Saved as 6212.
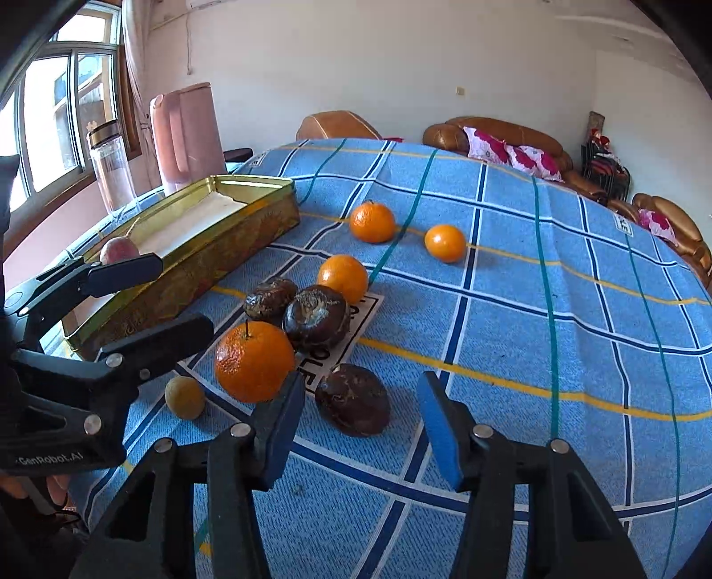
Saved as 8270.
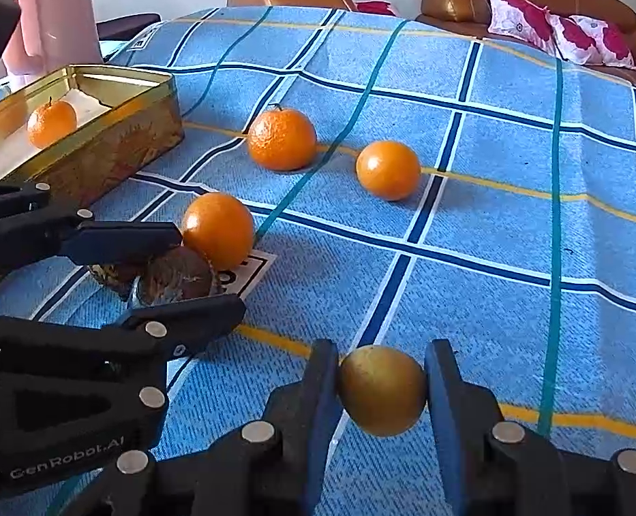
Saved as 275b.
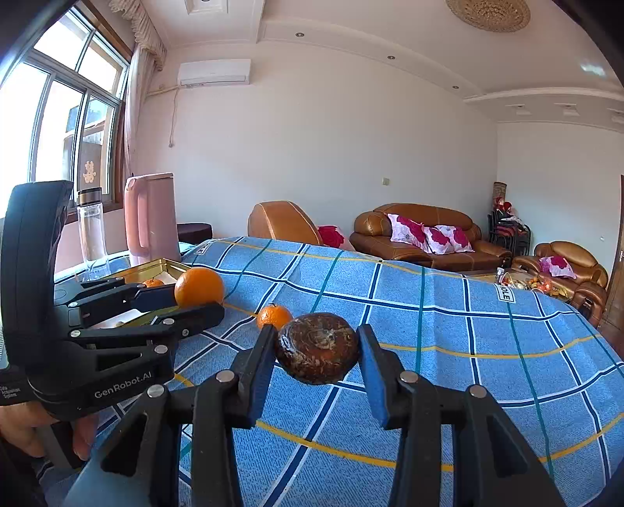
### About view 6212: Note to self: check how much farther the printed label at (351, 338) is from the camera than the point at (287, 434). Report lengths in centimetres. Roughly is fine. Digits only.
9

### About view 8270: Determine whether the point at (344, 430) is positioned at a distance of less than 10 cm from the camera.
no

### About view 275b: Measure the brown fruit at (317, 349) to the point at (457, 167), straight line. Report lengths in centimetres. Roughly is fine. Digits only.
392

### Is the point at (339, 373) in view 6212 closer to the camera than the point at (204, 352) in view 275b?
yes

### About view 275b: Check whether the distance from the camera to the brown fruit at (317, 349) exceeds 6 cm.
yes

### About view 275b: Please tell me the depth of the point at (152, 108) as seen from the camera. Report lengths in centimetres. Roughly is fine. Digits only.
171

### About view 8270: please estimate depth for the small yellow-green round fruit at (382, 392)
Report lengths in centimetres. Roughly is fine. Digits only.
11

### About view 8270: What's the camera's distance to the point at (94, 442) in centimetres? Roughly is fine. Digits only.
8

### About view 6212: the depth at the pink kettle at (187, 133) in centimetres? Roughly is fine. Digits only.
32

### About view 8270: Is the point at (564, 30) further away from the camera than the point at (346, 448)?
yes

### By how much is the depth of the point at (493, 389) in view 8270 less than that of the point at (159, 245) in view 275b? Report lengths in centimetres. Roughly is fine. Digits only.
31

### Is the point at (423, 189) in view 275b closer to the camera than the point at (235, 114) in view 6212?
no

